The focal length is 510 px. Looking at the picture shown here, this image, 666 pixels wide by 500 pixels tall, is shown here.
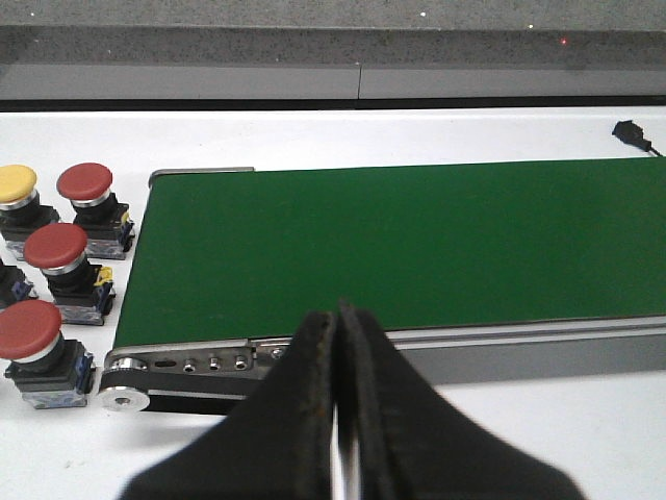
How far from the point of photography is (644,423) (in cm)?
33.6

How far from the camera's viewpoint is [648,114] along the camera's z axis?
1.952ft

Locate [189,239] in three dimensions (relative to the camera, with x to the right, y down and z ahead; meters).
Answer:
(-0.098, 0.008, 0.348)

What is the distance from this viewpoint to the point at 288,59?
53.6 cm

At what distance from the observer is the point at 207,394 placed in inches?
11.07

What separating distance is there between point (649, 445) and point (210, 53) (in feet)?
1.626

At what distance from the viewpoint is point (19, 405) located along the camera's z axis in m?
0.334

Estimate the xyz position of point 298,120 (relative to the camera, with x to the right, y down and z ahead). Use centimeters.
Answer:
(-4.0, -11.8, 56.6)

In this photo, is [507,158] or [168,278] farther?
[507,158]

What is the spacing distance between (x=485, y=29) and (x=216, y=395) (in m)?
0.439

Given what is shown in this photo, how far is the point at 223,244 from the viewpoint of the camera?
0.344 metres

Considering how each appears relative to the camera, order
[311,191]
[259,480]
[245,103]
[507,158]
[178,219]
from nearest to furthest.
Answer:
1. [259,480]
2. [178,219]
3. [311,191]
4. [507,158]
5. [245,103]

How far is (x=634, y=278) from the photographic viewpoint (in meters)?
0.333

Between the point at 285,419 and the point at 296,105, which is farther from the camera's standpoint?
the point at 296,105

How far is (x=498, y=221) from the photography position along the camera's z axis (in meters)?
0.367

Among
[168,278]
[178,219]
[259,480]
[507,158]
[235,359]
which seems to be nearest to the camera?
[259,480]

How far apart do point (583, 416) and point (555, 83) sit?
38.8 cm

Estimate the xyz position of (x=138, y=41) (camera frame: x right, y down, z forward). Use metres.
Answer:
(-0.193, -0.184, 0.509)

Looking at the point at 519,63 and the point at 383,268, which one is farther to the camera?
the point at 519,63

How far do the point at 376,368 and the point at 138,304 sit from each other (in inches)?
10.04

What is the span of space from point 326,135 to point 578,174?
0.829ft

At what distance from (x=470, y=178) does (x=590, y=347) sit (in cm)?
14.6

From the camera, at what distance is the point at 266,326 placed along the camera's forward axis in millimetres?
300
